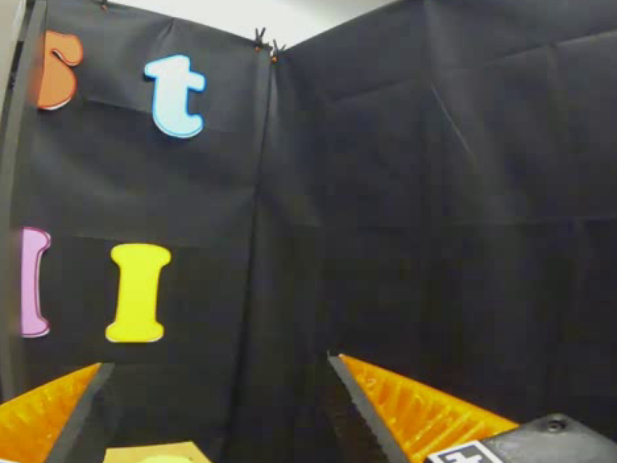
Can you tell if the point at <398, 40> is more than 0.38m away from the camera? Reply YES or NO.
YES.
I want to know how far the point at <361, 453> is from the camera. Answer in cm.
10.7cm.
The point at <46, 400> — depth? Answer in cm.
10.4cm.
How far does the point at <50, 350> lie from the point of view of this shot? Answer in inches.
It's roughly 34.4in from the lens.
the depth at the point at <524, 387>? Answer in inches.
About 24.1in from the camera.
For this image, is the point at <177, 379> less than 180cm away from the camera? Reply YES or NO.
YES.
